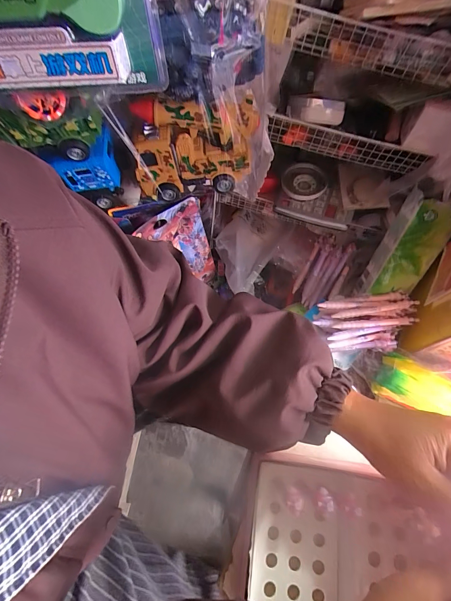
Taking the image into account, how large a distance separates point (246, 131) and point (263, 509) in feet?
1.435

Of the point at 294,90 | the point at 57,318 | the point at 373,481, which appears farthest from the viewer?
the point at 294,90

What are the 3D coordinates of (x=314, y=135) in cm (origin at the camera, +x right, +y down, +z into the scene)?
(12.9, -23.9, 45.0)

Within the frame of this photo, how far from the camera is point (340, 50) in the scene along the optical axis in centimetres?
37.2

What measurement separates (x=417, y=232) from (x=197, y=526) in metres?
0.746

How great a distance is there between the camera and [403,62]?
1.193ft

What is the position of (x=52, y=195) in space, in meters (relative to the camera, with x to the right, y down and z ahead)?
(-0.119, -0.072, 0.213)

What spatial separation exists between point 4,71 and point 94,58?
0.065 meters

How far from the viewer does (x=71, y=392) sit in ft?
0.812

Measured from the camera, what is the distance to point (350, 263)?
618mm

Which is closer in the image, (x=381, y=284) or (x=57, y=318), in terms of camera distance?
(x=57, y=318)

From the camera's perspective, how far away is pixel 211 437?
0.821 metres

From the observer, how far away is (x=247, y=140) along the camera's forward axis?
371 mm

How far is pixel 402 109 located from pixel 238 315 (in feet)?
1.223

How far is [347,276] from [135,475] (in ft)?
2.240

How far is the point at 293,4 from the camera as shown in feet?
1.073

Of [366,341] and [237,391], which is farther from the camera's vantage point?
[366,341]

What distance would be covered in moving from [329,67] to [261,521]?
564mm

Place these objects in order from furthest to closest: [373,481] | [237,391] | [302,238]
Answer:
[302,238] > [373,481] > [237,391]

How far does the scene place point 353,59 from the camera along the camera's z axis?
0.377 meters

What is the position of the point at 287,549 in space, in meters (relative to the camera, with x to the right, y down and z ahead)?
(0.069, 0.276, 0.345)

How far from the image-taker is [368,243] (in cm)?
59.6

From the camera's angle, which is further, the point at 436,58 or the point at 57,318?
the point at 436,58
